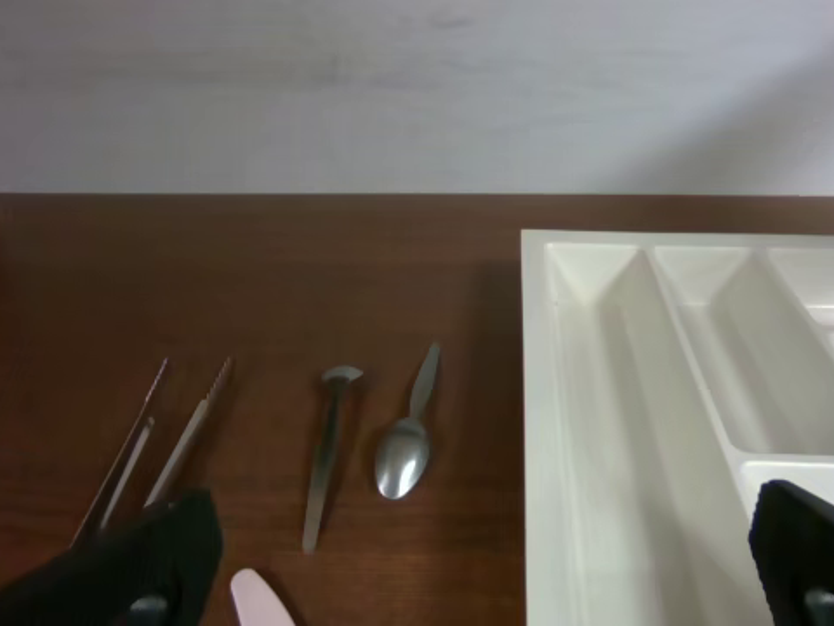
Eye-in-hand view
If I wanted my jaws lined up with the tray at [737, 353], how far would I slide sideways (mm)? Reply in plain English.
To line the gripper up with the tray at [737, 353], it needs to move 174 millimeters to the right.
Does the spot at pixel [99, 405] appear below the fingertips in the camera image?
No.
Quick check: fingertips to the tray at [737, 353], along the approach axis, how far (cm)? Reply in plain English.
In the gripper's forward direction, the gap from the tips to the tray at [737, 353] measures 27.3 centimeters.
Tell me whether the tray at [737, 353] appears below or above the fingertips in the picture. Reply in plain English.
In the picture, the tray at [737, 353] is above the fingertips.
